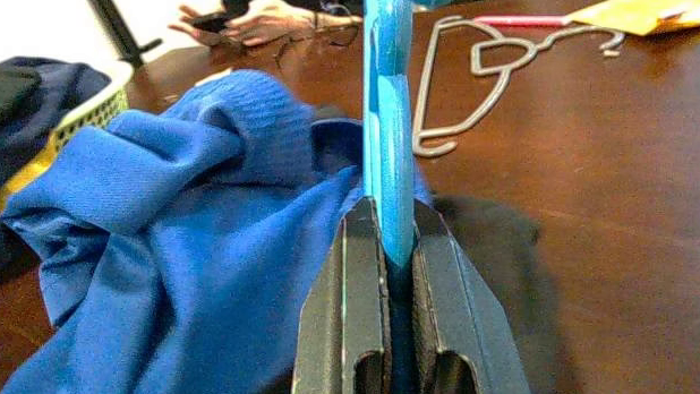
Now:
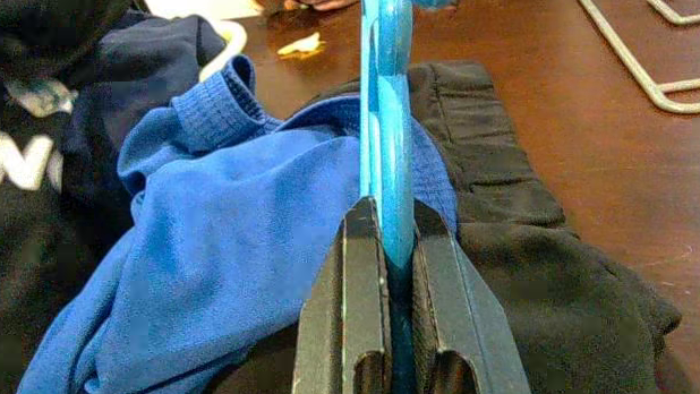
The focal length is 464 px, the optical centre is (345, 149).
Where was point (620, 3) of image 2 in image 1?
[453, 52]
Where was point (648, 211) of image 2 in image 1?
hidden
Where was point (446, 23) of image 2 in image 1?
[333, 64]
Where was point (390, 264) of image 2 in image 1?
on the gripper
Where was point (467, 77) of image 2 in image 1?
hidden
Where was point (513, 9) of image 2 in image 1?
hidden
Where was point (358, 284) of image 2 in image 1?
on the gripper
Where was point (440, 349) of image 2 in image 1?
on the gripper
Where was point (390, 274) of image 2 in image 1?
on the gripper
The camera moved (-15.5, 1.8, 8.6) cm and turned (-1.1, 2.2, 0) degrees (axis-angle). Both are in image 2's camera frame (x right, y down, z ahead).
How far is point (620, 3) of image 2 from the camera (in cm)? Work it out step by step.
Same point in image 1: (453, 52)
Lens distortion: small
Without the rotation = (453, 52) rotated by (1.1, -2.2, 0) degrees = (435, 43)
Shift in x = 435 − 620 = -185 px
Pixels from centre = 435 − 345 = 90 px
Depth = (focal length × move right − pixels from centre × move ahead) ÷ shift = (464 × (-15.5) − 90 × 8.6) ÷ (-185) = (-7192 − 774) ÷ (-185) = -7966 ÷ (-185) = 43.1 cm
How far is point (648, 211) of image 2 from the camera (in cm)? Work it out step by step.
Same point in image 1: hidden, so can't triangulate
Depth ≈ 22.1 cm
